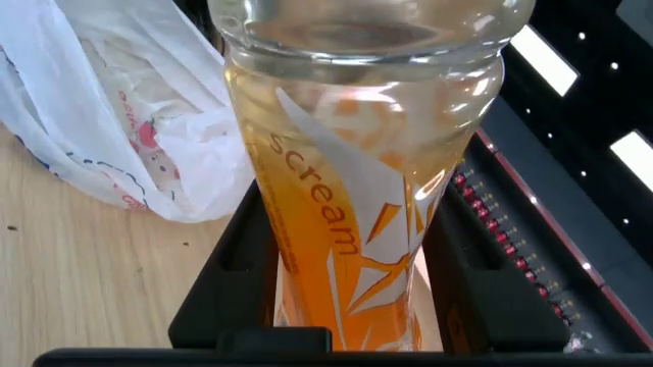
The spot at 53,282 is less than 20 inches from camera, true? yes
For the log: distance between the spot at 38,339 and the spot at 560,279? 86 inches
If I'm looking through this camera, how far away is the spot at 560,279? 70 inches
